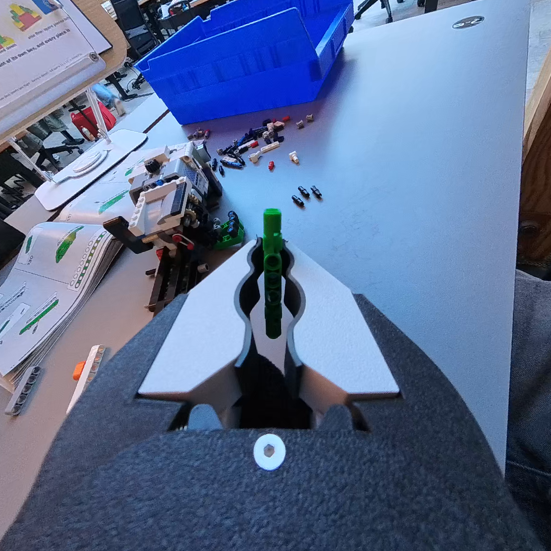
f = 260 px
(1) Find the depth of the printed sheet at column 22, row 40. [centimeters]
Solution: 35.2 cm
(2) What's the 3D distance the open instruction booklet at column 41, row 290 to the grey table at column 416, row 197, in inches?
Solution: 16.2 in
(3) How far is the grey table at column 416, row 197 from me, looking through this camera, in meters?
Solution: 0.213 m
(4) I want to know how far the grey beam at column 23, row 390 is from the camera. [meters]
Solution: 0.223 m
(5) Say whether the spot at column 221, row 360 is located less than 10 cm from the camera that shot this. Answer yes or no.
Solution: yes
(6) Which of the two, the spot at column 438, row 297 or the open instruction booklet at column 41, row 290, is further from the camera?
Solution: the open instruction booklet at column 41, row 290
